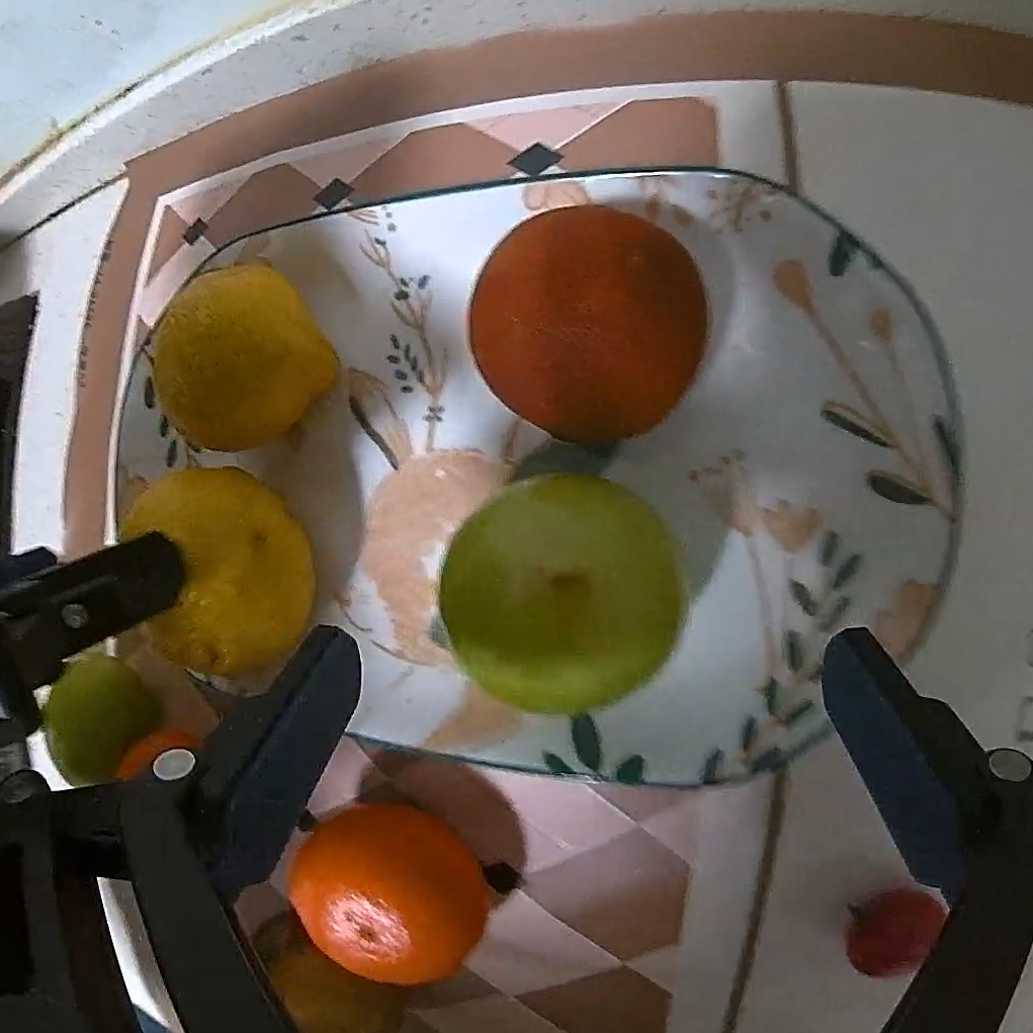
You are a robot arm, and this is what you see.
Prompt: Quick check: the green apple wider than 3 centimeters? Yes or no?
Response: yes

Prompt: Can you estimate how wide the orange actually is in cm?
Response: ~5.2 centimeters

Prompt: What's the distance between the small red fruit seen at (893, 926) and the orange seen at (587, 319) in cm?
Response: ~18.1 centimeters

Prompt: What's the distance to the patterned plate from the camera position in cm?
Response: ~13.9 centimeters

